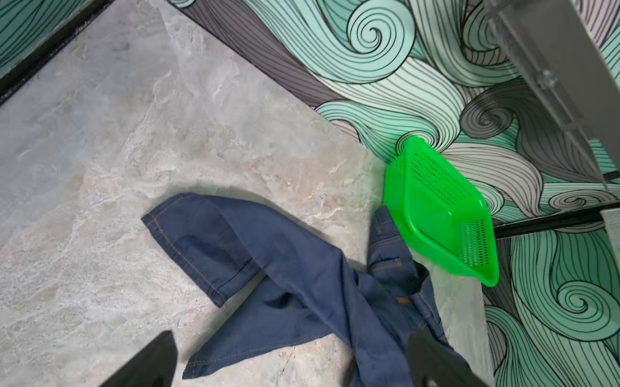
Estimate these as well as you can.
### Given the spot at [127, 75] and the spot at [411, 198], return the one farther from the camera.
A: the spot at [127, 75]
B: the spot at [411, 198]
B: the spot at [411, 198]

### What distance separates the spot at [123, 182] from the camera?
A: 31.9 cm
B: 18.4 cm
A: 31.9 cm

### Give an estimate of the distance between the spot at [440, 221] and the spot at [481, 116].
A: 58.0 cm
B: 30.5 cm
B: 30.5 cm

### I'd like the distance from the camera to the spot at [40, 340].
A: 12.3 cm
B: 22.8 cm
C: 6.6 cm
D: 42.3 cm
B: 22.8 cm

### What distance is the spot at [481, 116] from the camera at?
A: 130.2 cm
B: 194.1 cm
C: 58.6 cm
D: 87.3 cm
C: 58.6 cm

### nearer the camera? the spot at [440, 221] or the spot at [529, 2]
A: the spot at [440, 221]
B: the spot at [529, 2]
B: the spot at [529, 2]

